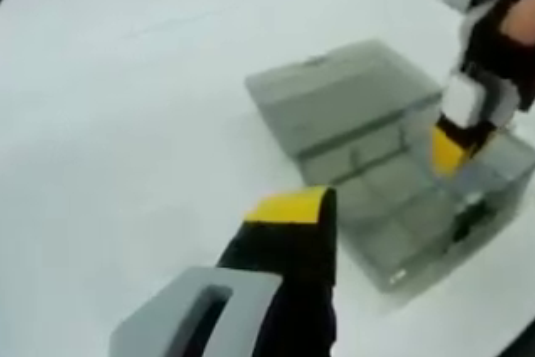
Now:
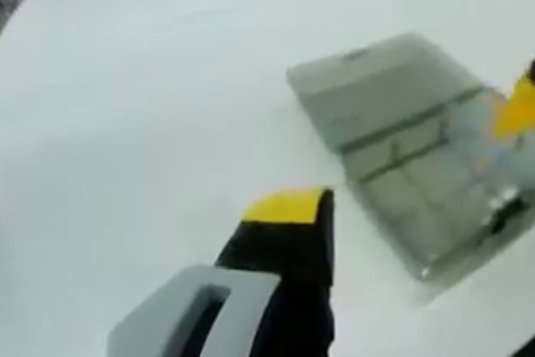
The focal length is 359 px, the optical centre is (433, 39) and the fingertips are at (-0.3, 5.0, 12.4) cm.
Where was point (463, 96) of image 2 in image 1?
[424, 102]
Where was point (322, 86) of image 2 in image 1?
[282, 95]
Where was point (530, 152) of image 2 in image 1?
[494, 156]
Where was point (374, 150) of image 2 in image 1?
[333, 158]
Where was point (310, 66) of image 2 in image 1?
[269, 74]
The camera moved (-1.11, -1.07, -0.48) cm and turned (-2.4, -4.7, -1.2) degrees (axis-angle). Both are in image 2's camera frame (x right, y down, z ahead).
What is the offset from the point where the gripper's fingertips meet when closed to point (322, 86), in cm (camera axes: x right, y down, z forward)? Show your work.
Match in image 1: (282, 95)
Lens distortion: too large to triangulate
Depth ≈ 34.0 cm
Right of the camera ≈ -11.0 cm
Down from the camera ≈ 4.7 cm
From the fingertips = (right, down, depth) − fingertips = (-11.0, 4.7, 34.0) − (-0.3, 5.0, 12.4) = (-10.7, -0.3, 21.6) cm
Between the fingers? no
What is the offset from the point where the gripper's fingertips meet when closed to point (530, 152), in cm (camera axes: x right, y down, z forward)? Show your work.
Match in image 1: (494, 156)
Lens distortion: small
Corrected for the turn = (494, 156) rotated by (2.4, 4.7, 1.2) degrees = (521, 143)
Shift in x = 521 − 530 = -9 px, too small to triangulate
Depth ≈ 31.4 cm
Right of the camera ≈ 9.0 cm
Down from the camera ≈ 10.5 cm
From the fingertips = (right, down, depth) − fingertips = (9.0, 10.5, 31.4) − (-0.3, 5.0, 12.4) = (9.3, 5.5, 19.0) cm
Between the fingers? no
